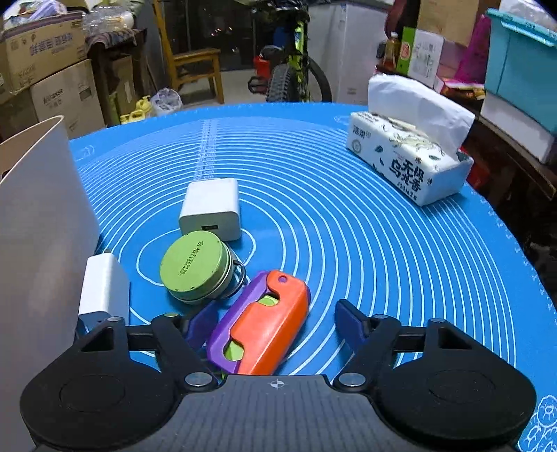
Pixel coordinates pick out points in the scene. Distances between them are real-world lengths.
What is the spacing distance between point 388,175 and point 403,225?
0.236 ft

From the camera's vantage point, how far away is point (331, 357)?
14.3 cm

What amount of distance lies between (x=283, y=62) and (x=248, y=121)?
64.2cm

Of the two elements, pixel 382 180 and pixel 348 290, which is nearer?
pixel 348 290

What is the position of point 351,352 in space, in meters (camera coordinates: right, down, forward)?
(0.045, 0.066, 0.145)

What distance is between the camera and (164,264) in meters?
0.153

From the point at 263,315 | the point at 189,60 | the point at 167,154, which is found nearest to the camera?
the point at 263,315

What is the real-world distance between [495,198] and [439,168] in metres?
0.551

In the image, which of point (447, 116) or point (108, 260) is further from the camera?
point (447, 116)

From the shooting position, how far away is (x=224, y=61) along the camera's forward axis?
7.979 ft

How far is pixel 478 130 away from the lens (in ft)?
1.865

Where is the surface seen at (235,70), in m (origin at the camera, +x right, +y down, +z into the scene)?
(-0.499, -2.080, 2.550)

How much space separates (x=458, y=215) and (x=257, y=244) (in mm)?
217

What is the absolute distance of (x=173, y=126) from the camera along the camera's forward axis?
0.372 metres

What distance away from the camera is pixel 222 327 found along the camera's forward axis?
0.397 feet

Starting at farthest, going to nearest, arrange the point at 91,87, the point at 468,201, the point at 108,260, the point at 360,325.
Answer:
the point at 91,87
the point at 468,201
the point at 108,260
the point at 360,325

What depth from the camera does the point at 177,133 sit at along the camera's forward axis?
351 mm

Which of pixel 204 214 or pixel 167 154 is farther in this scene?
pixel 167 154

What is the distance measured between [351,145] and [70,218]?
308mm

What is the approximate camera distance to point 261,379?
5.8 cm

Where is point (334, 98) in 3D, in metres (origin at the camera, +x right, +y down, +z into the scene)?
(0.329, -0.839, 1.293)

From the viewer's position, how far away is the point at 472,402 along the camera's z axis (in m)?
0.039

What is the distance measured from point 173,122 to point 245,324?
0.398m
